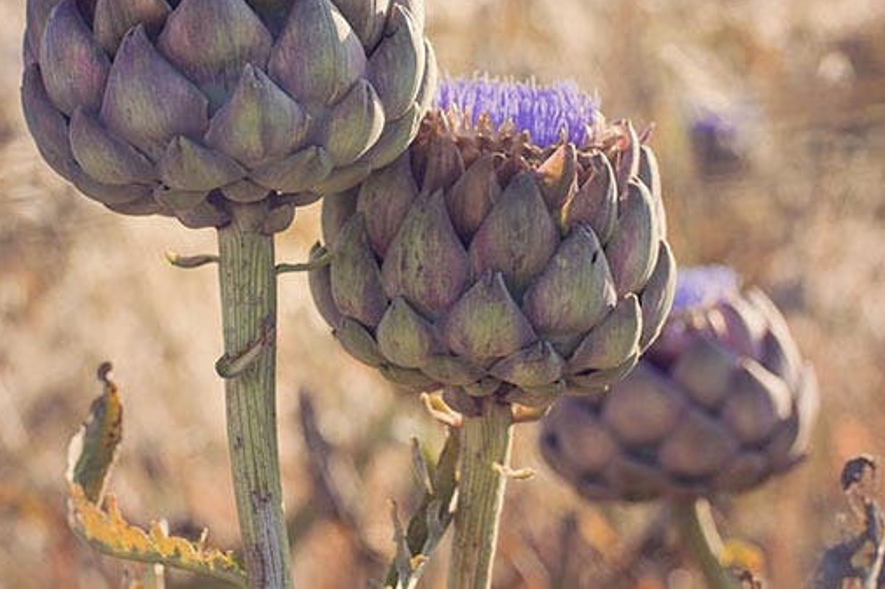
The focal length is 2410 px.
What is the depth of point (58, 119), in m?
0.608
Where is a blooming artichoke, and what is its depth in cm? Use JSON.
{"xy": [224, 44], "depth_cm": 58.7}
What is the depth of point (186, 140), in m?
0.588
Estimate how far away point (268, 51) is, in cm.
59.1
